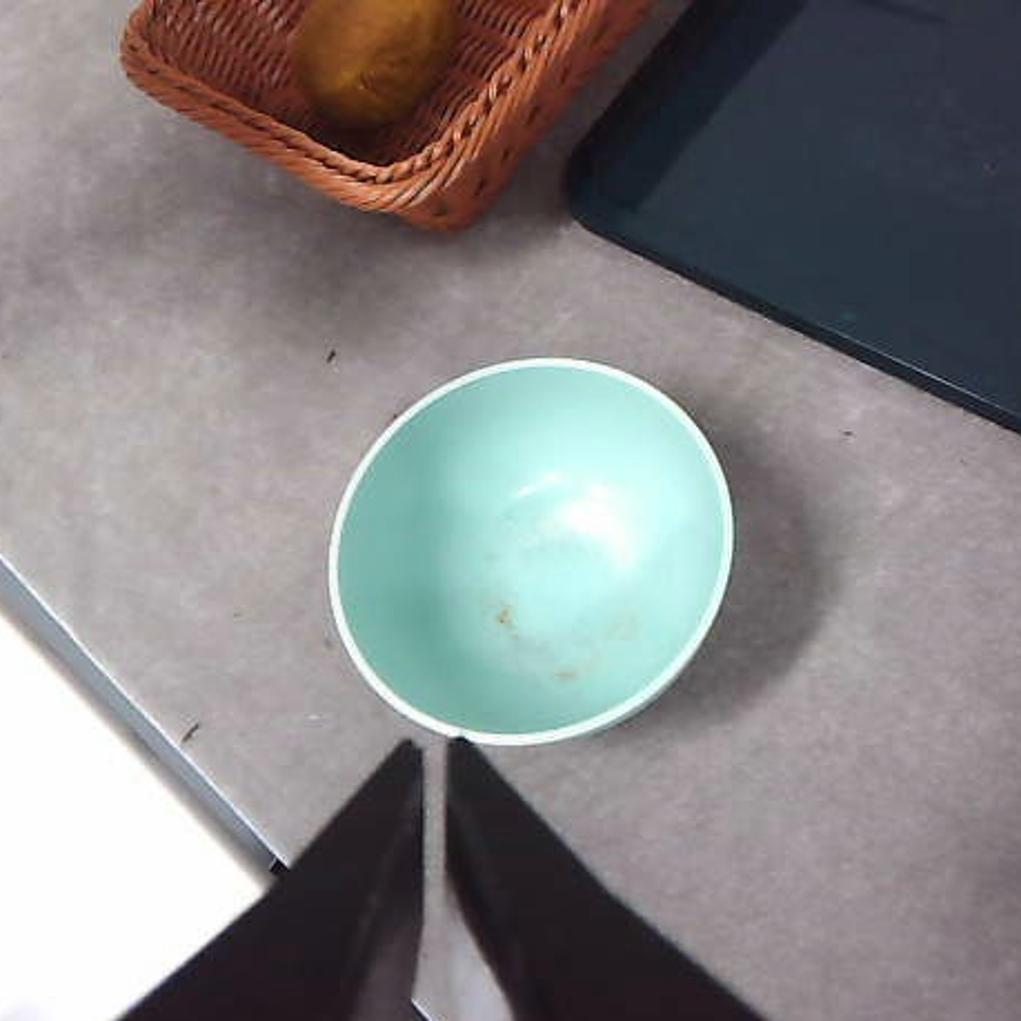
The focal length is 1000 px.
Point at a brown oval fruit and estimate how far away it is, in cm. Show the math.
Pixel: (374, 50)
Edge pixels: (294, 64), (445, 64)
Size in pixels = 445 − 294 = 151 px
Real size ≈ 6.2 cm
Distance = focal length × real size / size in pixels = 1000 × 6.2 / 151 = 41.1 cm
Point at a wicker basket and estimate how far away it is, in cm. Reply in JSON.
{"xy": [457, 134], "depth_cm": 34.9}
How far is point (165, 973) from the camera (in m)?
0.335
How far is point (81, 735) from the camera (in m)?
0.382
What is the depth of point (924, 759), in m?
0.287
